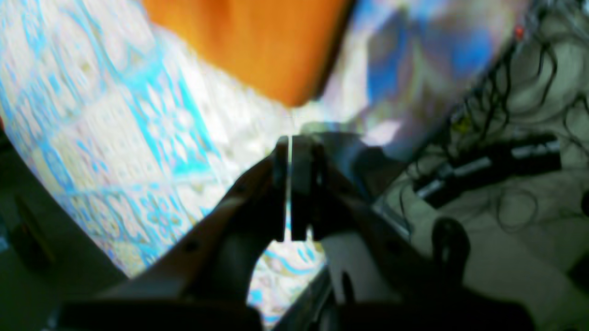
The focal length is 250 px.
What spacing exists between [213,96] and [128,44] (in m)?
0.088

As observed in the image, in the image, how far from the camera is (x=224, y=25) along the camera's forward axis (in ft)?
0.410

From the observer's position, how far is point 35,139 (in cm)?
40.2

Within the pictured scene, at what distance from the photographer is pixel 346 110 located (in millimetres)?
114

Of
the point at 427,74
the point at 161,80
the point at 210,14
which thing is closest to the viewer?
the point at 427,74

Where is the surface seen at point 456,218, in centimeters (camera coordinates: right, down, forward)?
(53.0, 16.9, 83.5)

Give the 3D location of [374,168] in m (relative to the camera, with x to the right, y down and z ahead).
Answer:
(0.036, 0.000, 0.118)

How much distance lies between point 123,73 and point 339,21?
188 millimetres

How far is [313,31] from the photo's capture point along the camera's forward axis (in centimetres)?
10.3

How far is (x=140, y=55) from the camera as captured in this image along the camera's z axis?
0.590ft

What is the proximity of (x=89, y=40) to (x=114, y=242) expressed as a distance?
0.314m

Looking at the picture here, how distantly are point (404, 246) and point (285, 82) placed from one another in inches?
3.50

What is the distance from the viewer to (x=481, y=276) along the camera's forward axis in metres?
0.868

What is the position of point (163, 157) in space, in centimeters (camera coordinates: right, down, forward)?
(-11.9, -0.9, 22.0)

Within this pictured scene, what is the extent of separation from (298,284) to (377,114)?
0.457ft

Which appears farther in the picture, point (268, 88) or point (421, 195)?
point (421, 195)

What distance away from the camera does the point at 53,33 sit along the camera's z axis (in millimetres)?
235

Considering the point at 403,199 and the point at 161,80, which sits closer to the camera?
the point at 161,80

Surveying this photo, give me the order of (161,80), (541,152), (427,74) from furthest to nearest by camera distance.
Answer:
1. (541,152)
2. (161,80)
3. (427,74)

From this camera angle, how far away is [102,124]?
256 millimetres

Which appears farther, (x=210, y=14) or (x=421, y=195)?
(x=421, y=195)

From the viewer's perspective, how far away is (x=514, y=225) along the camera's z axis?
756 millimetres

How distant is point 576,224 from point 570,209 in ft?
0.166
